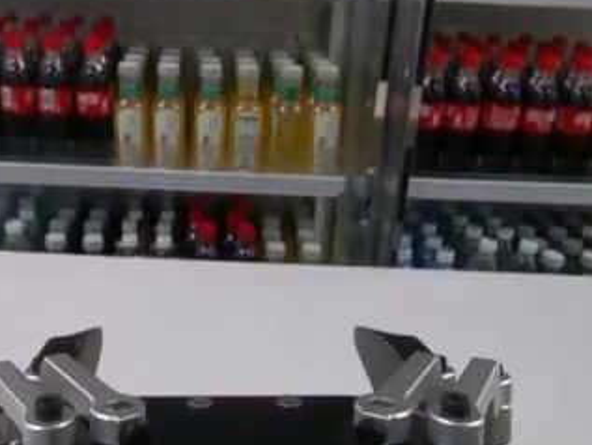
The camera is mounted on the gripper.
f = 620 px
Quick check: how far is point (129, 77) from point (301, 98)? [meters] 0.318 m
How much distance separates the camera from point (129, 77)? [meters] 1.069 m
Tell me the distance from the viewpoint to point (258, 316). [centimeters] 54.7 cm
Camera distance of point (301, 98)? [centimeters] 114.8 cm
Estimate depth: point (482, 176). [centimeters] 123.3 cm
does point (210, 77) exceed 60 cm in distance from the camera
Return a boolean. true
